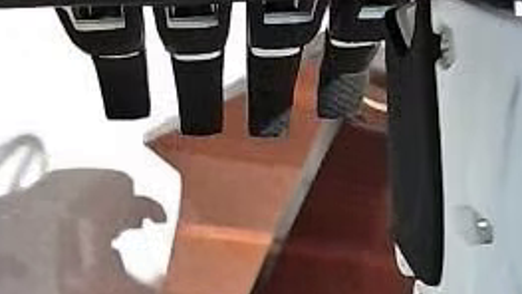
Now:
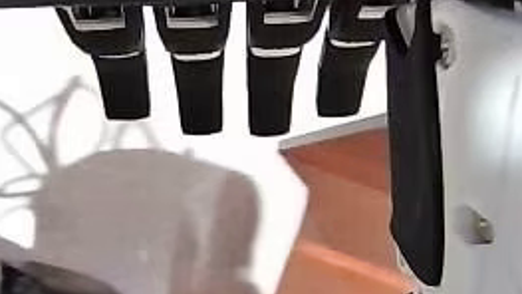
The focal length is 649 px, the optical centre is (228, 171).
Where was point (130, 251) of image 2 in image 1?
[10, 269]
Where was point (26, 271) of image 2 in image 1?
out of view
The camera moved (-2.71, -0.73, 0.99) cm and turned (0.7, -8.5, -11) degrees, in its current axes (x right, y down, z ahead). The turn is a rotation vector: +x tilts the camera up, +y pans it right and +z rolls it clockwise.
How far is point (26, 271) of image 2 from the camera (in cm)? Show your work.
Same point in image 1: out of view, so can't triangulate
Estimated depth ≈ 43.5 cm
